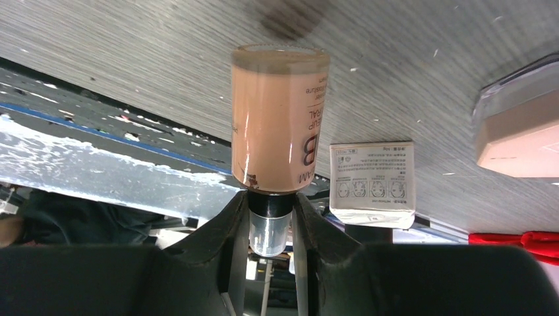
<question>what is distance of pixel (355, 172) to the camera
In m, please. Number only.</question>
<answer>0.195</answer>
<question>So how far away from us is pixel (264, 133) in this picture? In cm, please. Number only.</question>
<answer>10.4</answer>
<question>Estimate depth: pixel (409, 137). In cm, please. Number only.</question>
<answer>18.5</answer>
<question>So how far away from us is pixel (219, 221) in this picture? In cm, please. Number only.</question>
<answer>9.9</answer>
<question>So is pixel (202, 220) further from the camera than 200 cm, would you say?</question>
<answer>Nope</answer>
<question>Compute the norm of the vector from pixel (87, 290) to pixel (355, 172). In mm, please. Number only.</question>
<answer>181</answer>
